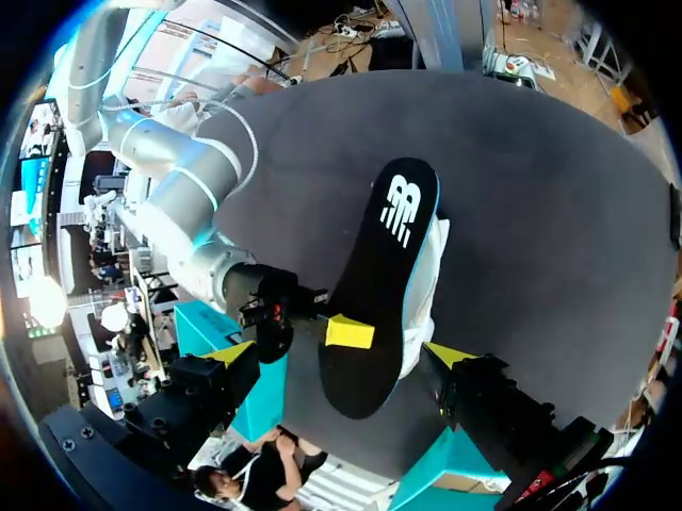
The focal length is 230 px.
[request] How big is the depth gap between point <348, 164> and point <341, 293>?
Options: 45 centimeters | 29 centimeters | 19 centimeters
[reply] 19 centimeters
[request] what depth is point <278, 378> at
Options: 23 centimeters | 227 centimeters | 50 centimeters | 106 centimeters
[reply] 50 centimeters
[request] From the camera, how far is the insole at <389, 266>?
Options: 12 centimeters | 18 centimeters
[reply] 18 centimeters
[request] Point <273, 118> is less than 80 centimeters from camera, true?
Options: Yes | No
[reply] Yes
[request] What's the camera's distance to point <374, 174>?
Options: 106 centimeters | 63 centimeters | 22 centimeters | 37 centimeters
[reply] 37 centimeters
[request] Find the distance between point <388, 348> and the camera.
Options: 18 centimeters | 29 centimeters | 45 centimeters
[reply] 18 centimeters
